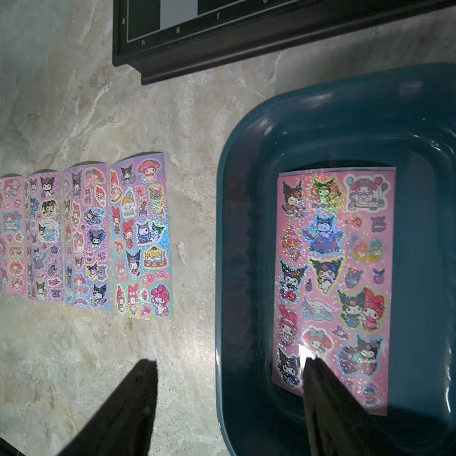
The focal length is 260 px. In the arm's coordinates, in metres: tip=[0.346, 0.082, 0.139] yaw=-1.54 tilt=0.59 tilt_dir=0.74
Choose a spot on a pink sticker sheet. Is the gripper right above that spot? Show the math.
Pink sticker sheet: at (11, 203)
Spot straight below the gripper: (289, 287)
Offset right in the picture: about -0.419 m
Offset up in the picture: about 0.072 m
Picture right, in the arm's axes = (cos(yaw), sin(yaw)) = (cos(-1.54), sin(-1.54)) = (0.031, -1.000)
Picture up, in the arm's axes = (-sin(yaw), cos(yaw)) = (1.000, 0.031)
Move = offset right * picture right + offset up * picture up = -0.419 * (0.031, -1.000) + 0.072 * (1.000, 0.031) = (0.059, 0.421) m
Goal = tip + move = (0.346, 0.082) + (0.059, 0.421) = (0.405, 0.503) m
Distance to move = sqrt(0.059^2 + 0.421^2) = 0.425 m
Lined up (within 0.02 m)? 0.425 >= 0.02, so no
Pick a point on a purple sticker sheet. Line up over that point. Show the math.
Purple sticker sheet: at (44, 273)
Spot straight below the gripper: (289, 287)
Offset right in the picture: about -0.340 m
Offset up in the picture: about -0.021 m (measured in the arm's xy plane; from this camera angle, the point appears above the landing spot)
Picture right, in the arm's axes = (cos(yaw), sin(yaw)) = (cos(-1.54), sin(-1.54)) = (0.031, -1.000)
Picture up, in the arm's axes = (-sin(yaw), cos(yaw)) = (1.000, 0.031)
Move = offset right * picture right + offset up * picture up = -0.340 * (0.031, -1.000) + (-0.021) * (1.000, 0.031) = (-0.032, 0.339) m
Goal = tip + move = (0.346, 0.082) + (-0.032, 0.339) = (0.314, 0.421) m
Distance to move = sqrt((-0.032)^2 + 0.339^2) = 0.341 m
Lined up already (within 0.02 m)? 0.341 >= 0.02, so no
